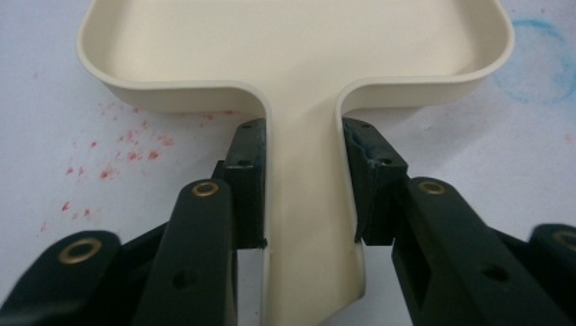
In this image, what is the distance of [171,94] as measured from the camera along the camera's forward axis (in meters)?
0.100

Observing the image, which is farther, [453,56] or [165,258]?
[453,56]

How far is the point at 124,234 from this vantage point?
0.438 ft

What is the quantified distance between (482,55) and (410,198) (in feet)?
0.283

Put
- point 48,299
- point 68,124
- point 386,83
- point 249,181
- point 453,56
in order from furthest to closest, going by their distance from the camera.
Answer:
1. point 68,124
2. point 453,56
3. point 386,83
4. point 249,181
5. point 48,299

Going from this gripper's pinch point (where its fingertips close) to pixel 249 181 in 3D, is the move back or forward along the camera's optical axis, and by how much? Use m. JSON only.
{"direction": "back", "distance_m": 0.036}

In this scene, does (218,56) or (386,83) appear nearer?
(386,83)

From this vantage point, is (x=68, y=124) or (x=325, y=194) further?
(x=68, y=124)

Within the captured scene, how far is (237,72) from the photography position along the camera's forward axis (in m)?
0.127

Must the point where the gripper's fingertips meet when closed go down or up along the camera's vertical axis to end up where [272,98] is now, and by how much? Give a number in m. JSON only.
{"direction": "up", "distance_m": 0.022}

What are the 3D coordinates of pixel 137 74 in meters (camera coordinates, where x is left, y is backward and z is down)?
(0.064, -0.125, -0.038)

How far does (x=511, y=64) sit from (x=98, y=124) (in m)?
0.212

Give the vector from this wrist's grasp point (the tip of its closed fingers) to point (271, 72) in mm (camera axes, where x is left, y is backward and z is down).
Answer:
(12, -18, -34)

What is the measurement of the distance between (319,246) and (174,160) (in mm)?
85

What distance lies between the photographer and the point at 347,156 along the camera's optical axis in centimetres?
9.2

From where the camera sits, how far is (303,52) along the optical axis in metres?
0.131

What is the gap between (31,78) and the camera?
6.03 inches

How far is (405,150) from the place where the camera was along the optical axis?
140 mm

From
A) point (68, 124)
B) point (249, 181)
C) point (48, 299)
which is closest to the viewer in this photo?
point (48, 299)

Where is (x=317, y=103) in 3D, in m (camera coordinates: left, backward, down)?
(-0.012, -0.117, -0.024)

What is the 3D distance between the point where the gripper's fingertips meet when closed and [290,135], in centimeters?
0.7

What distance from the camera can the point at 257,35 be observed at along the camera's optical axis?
0.443 ft

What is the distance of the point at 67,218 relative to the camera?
0.136 m

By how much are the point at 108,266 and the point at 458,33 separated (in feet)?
0.493

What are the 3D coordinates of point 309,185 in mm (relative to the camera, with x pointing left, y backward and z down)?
(-7, -101, 8)

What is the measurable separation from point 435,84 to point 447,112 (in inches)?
2.21

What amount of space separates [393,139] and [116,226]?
136mm
